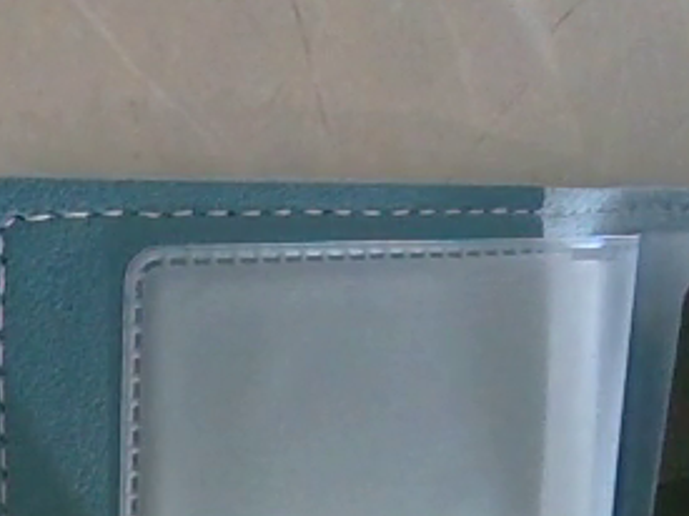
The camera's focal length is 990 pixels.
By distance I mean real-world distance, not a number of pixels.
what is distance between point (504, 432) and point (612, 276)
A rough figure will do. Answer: 2 cm
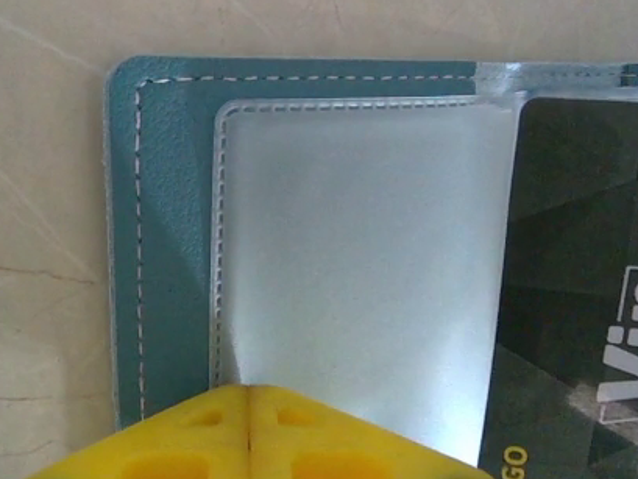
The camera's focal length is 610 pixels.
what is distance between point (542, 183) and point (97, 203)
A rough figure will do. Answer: 7 cm
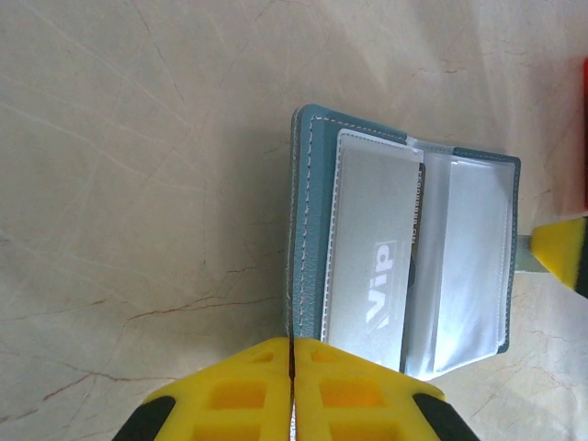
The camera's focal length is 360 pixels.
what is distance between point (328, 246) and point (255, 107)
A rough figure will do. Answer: 5 cm
